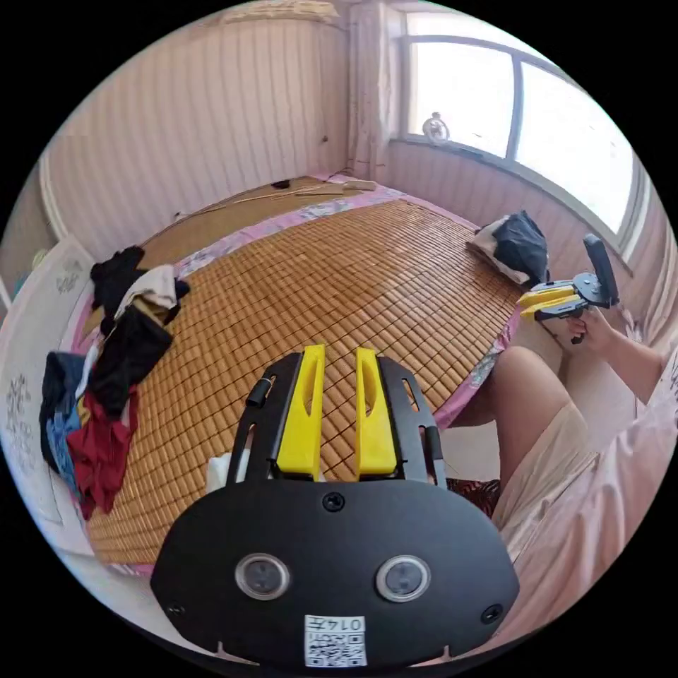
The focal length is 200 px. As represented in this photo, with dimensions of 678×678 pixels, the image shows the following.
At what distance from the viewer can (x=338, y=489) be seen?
0.049 m

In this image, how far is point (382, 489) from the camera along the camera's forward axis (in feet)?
0.157
